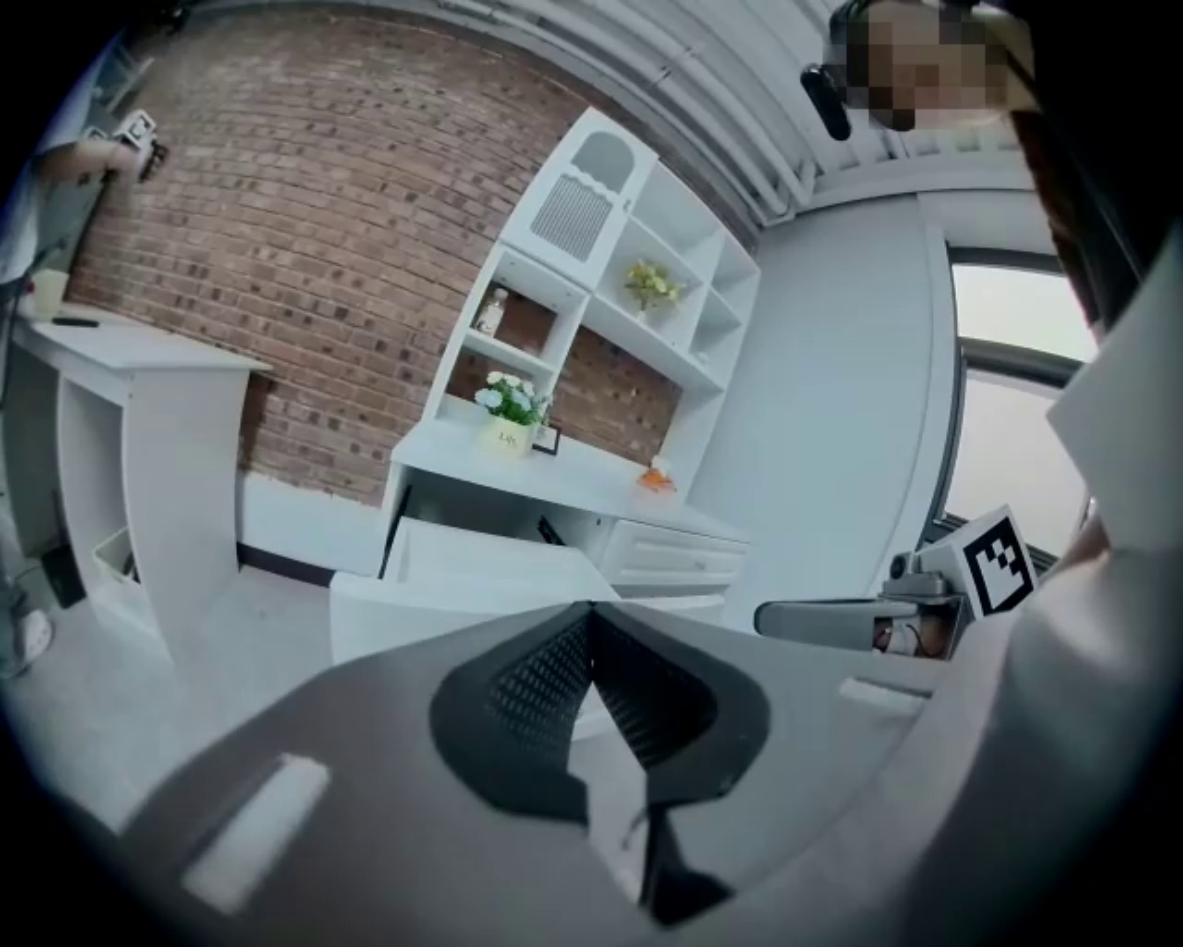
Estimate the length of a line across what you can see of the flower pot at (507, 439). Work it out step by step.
Physical size ≈ 11.7 cm
Opposite edges: (483, 432), (532, 445)
Size in the image = √((532 − 483)² + (445 − 432)²) = 51 px
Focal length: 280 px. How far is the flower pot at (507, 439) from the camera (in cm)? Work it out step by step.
Distance = focal length × physical size ÷ size in the image = 280 × 11.7 ÷ 51 = 64.2 cm
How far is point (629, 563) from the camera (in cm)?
56.7
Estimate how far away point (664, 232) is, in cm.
100.9
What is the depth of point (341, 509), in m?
0.796
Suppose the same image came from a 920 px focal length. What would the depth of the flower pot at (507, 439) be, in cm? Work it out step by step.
Distance = focal length × physical size ÷ size in the image = 920 × 11.7 ÷ 51 = 211.1 cm
